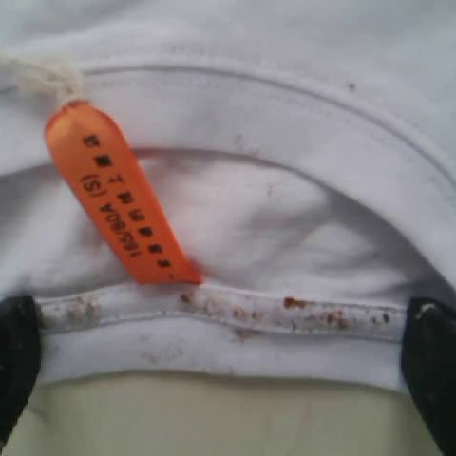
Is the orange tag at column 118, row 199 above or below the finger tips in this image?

The orange tag at column 118, row 199 appears above the finger tips in the image.

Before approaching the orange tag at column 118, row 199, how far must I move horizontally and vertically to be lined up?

Move 2.3 cm to the left and 3.8 cm up.

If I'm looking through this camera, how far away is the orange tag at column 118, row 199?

9.9 cm or so.

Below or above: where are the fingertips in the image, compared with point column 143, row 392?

In the image, the fingertips are above point column 143, row 392.

